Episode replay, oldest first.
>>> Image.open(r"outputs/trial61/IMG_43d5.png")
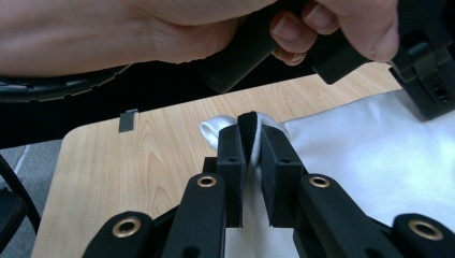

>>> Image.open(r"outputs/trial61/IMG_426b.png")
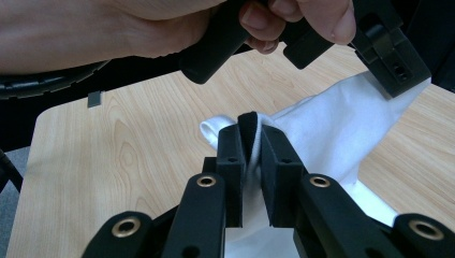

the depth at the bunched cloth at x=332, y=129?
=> 6in
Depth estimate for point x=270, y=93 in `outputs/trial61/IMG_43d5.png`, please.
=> 16in
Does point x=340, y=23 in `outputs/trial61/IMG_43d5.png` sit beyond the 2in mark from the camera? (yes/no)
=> yes
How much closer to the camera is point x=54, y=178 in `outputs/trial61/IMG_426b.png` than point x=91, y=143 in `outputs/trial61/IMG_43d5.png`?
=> 2in
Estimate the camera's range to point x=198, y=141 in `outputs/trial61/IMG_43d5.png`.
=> 13in
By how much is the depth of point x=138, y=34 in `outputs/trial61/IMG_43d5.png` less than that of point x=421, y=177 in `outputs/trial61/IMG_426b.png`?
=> 7in
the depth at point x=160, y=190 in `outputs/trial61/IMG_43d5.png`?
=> 11in
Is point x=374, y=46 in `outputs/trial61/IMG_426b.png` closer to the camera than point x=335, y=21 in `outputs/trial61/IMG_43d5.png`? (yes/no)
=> no
